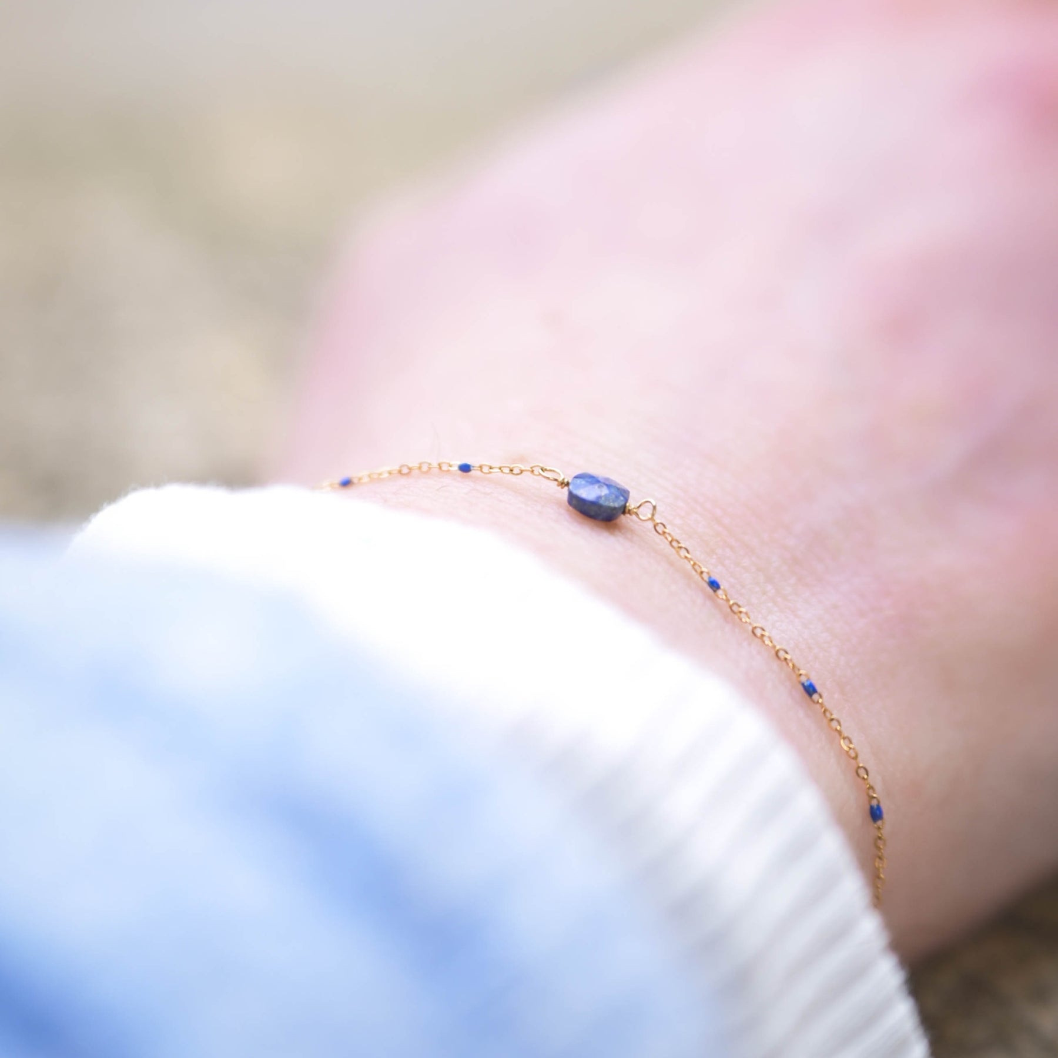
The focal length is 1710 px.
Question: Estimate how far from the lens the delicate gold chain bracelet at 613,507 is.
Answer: 0.132 meters.

